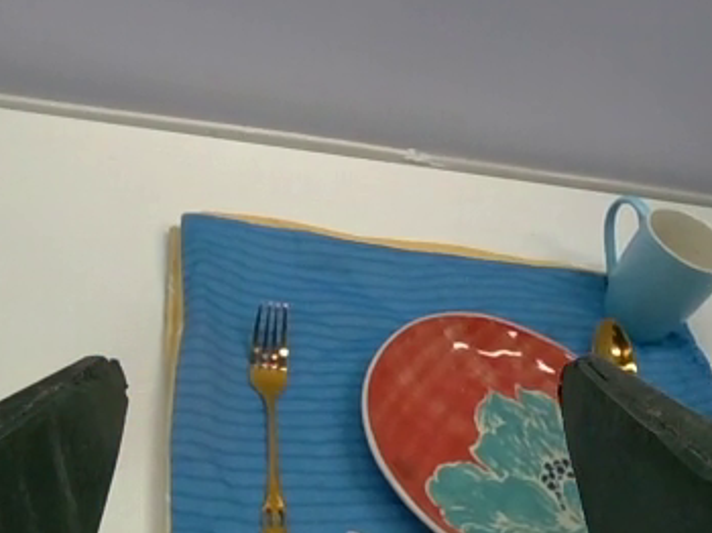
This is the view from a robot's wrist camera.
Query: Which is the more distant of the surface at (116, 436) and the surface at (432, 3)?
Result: The surface at (432, 3)
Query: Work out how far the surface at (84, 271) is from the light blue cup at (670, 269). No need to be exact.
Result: Around 46 centimetres
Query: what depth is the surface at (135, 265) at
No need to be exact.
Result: Around 59 centimetres
